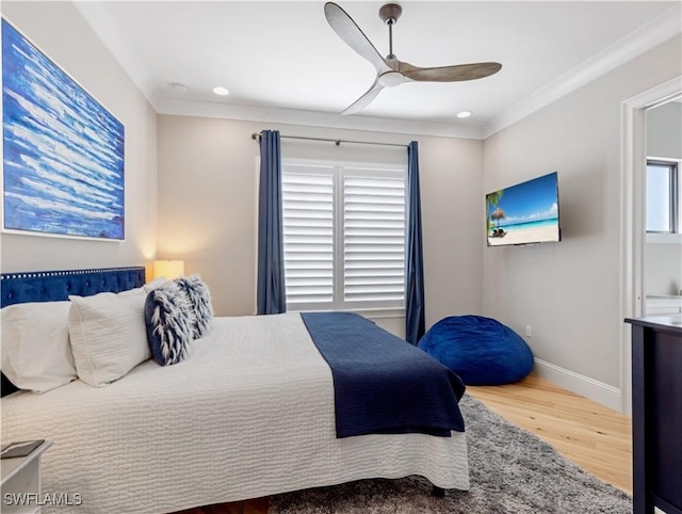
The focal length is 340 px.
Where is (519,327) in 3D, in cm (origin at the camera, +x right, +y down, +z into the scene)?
(196, 78, 374)

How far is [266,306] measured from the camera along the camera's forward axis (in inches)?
141

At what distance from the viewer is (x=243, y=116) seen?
12.1 ft

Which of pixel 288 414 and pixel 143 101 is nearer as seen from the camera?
pixel 288 414

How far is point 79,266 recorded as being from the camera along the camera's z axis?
205cm

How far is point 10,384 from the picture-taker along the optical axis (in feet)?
4.38

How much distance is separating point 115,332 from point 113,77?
2.03 meters

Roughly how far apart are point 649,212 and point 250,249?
4296 mm

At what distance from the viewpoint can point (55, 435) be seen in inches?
47.9

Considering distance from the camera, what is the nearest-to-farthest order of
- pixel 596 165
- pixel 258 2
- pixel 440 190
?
pixel 258 2
pixel 596 165
pixel 440 190

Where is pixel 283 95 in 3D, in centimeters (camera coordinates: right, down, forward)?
(-57, -162, 341)

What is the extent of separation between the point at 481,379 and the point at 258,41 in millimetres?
3433

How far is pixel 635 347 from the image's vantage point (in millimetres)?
1335

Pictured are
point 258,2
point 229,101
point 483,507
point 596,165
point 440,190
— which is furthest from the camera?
point 440,190

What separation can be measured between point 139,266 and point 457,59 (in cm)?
323

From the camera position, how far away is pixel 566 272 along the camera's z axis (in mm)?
3154

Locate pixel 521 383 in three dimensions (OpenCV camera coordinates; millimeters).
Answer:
(1753, 1226, 3301)

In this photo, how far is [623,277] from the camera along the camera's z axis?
2.64 m

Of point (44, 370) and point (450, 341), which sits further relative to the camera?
point (450, 341)

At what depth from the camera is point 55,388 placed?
1.35 m

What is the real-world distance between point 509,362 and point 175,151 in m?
3.95

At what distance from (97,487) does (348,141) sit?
3611 millimetres

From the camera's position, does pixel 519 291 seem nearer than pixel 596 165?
No
